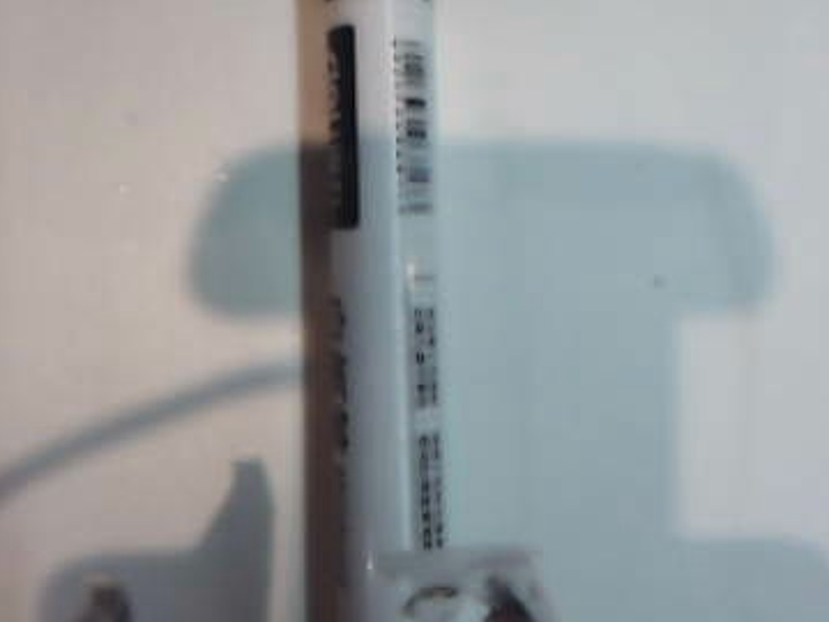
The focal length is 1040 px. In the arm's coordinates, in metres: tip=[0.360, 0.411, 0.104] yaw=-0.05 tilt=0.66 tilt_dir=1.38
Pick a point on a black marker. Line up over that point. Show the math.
Black marker: at (385, 208)
Where the gripper would land: (309, 469)
Offset right in the picture ≈ 0.009 m
Offset up in the picture ≈ 0.039 m
Picture right, in the arm's axes = (cos(yaw), sin(yaw)) = (cos(-0.05), sin(-0.05)) = (0.999, -0.050)
Picture up, in the arm's axes = (-sin(yaw), cos(yaw)) = (0.050, 0.999)
Move = offset right * picture right + offset up * picture up = 0.009 * (0.999, -0.050) + 0.039 * (0.050, 0.999) = (0.011, 0.039) m
Target = tip + move = (0.360, 0.411) + (0.011, 0.039) = (0.371, 0.450) m
Length of the move = sqrt(0.011^2 + 0.039^2) = 0.041 m
Lined up already (within 0.02 m)? 0.041 >= 0.02, so no
